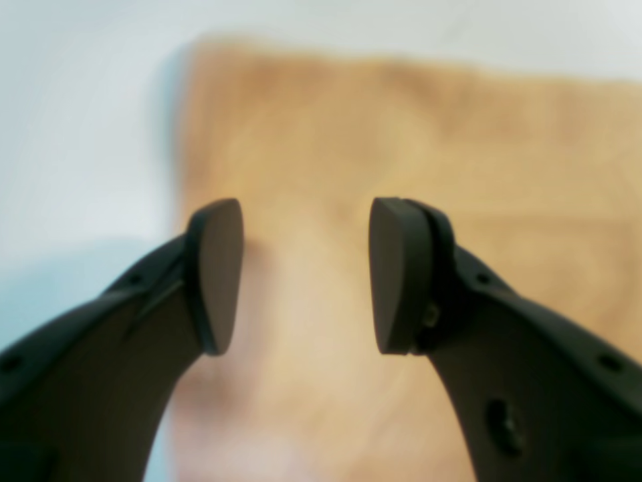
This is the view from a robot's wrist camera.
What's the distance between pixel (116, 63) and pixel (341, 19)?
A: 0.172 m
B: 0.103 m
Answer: B: 0.103 m
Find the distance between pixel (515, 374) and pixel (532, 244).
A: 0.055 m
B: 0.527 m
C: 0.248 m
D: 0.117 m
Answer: D: 0.117 m
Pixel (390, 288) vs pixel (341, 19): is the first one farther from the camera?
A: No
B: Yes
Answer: A: No
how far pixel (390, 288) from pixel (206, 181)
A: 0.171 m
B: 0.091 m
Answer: B: 0.091 m
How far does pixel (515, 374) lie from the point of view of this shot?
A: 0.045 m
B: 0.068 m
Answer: B: 0.068 m
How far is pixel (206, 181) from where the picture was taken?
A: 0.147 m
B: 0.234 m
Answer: A: 0.147 m
